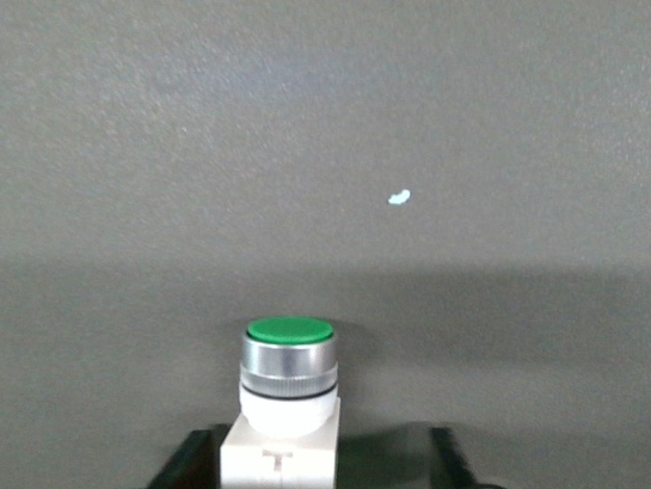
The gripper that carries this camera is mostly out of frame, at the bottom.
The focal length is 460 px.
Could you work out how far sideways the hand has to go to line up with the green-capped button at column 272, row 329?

Roughly 1.2 centimeters left.

